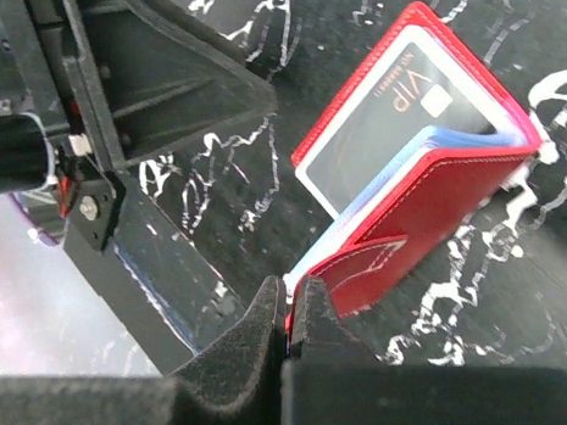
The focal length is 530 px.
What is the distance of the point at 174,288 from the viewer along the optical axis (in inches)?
15.44

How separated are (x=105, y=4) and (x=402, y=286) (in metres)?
0.178

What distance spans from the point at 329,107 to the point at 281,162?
0.054 metres

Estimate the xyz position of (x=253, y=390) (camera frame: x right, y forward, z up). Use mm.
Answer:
(-4, 68, -23)

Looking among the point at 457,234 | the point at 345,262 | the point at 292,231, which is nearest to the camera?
the point at 345,262

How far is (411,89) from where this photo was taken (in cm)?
22.4

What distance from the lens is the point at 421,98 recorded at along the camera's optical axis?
222 mm

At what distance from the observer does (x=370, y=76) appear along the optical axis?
23.6 cm

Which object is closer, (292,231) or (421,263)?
(421,263)

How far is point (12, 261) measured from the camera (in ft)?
1.891

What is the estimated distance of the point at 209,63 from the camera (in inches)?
9.18

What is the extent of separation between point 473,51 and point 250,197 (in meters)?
0.154

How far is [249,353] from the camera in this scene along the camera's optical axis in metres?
0.088

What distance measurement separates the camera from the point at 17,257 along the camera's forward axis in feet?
1.853

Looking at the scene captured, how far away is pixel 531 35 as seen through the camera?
19.8cm

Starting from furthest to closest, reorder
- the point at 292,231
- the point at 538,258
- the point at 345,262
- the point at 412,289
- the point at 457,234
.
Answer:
the point at 292,231 > the point at 412,289 > the point at 457,234 > the point at 538,258 > the point at 345,262

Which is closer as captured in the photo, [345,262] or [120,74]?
[345,262]

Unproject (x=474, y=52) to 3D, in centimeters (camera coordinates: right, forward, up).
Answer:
(7.9, 21.4, 6.6)

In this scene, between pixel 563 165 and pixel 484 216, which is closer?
pixel 563 165

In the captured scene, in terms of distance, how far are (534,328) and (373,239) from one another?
0.092 m

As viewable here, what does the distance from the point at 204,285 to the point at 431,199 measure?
0.220 metres

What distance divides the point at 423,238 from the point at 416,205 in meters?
0.033

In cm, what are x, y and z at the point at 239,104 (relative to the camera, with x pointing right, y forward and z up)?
(-2.0, 24.9, 5.0)
